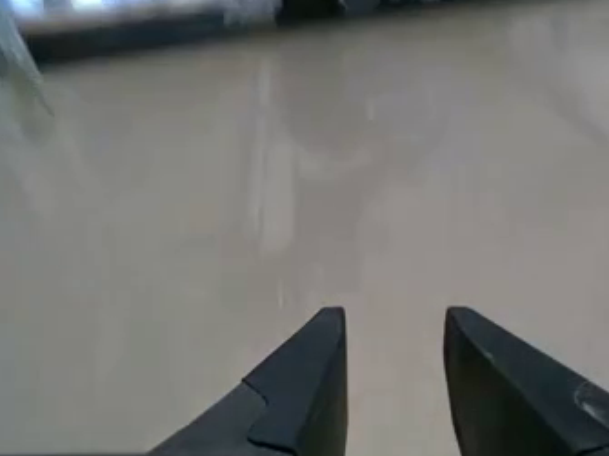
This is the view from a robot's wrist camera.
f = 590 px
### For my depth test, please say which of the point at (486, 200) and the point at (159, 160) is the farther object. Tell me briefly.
That's the point at (159, 160).

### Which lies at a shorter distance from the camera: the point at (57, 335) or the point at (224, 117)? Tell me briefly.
Pretty sure it's the point at (57, 335).

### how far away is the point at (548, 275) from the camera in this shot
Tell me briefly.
28.5 centimeters from the camera.

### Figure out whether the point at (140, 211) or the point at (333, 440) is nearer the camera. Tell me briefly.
It looks like the point at (333, 440) is nearer.

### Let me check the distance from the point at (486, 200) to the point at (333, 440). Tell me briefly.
roughly 27.6 centimeters

